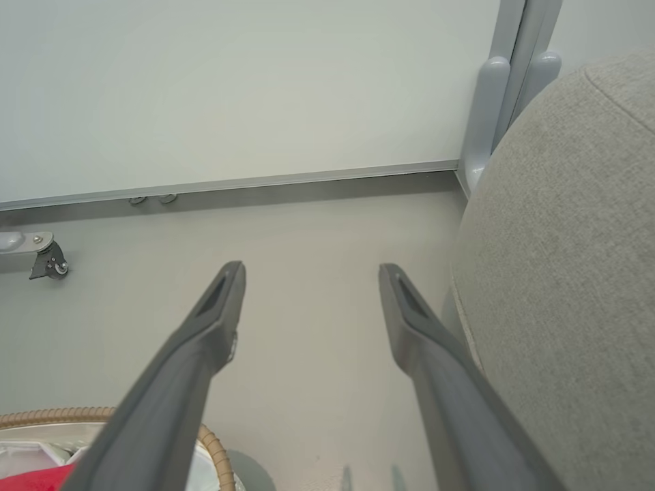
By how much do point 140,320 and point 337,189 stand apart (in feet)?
1.430

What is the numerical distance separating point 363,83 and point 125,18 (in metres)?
0.328

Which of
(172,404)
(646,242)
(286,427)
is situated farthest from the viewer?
(286,427)

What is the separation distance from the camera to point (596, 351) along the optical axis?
164 millimetres

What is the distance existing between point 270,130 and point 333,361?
1.204 ft

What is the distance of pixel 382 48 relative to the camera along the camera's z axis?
46.9cm

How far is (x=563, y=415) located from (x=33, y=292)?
77.6 centimetres

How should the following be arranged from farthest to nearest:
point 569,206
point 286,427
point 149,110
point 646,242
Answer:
point 149,110 > point 286,427 > point 569,206 > point 646,242

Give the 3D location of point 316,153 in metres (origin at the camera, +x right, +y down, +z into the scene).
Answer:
(-0.018, -0.155, 0.575)

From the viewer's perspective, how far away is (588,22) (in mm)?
449

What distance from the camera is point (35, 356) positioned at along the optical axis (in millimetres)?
471

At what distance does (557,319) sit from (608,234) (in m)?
0.052

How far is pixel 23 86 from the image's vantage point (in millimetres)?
483

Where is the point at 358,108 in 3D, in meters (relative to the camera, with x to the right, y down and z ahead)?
(0.046, -0.206, 0.525)

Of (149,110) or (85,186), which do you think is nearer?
(149,110)

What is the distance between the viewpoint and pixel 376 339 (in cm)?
45.4

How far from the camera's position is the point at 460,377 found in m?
0.069

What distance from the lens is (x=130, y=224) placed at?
2.221ft

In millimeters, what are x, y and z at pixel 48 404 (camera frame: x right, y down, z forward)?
(-390, 222, 416)

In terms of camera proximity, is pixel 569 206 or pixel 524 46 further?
pixel 524 46

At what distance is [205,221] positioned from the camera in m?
0.664

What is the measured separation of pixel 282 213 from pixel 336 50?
291 millimetres
